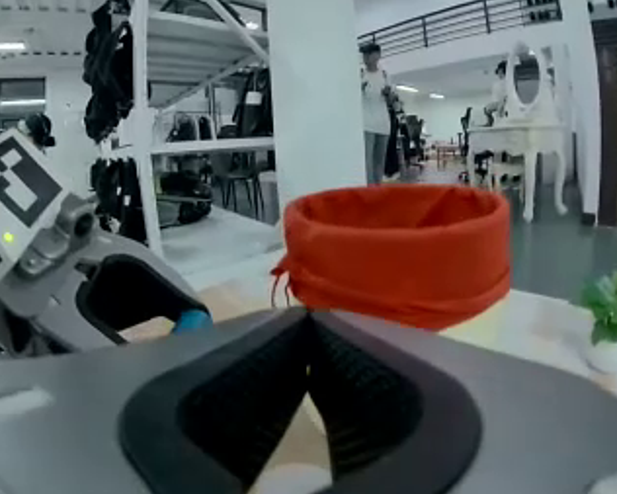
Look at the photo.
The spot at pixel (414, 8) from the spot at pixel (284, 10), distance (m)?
Around 6.551 meters.
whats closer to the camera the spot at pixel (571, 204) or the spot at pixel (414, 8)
Looks like the spot at pixel (571, 204).
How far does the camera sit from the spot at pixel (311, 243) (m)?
About 0.189 meters from the camera.
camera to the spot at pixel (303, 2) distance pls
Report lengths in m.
0.740 meters or so.
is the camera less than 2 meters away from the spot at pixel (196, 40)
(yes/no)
Yes.
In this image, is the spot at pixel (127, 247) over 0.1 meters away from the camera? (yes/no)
Yes.
